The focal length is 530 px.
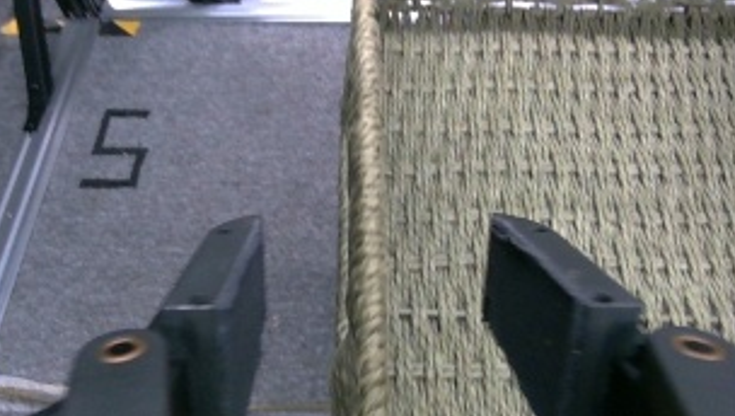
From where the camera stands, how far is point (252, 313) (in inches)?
3.59

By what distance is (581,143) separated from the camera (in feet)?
0.939

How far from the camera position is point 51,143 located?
102.8 cm

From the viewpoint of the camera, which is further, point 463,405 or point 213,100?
point 213,100

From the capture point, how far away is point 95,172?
3.274 feet

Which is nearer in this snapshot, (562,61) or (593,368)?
(593,368)

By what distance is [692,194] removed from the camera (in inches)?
10.74

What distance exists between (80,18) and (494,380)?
4.362 ft

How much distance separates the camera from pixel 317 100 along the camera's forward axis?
1109 millimetres

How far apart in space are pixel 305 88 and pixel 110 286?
1.830 ft

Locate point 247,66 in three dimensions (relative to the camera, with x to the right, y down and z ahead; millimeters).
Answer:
(-265, -311, 1147)

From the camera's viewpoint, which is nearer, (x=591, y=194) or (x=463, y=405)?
(x=463, y=405)

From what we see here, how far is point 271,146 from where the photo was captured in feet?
3.427

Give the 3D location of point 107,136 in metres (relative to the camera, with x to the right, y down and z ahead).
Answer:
(-0.533, -0.146, 1.043)

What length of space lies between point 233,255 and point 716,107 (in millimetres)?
309

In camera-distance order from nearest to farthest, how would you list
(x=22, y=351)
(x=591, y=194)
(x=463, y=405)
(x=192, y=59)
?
(x=463, y=405) → (x=591, y=194) → (x=22, y=351) → (x=192, y=59)

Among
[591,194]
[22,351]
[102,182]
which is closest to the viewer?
[591,194]

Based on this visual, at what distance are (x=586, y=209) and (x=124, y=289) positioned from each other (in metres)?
0.822

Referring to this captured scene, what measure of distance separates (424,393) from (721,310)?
0.140m

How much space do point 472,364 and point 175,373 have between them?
0.174 m

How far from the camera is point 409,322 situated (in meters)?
0.234

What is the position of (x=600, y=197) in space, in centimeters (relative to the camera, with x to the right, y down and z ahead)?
(11.7, -0.5, 27.1)

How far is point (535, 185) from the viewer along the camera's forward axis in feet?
0.896
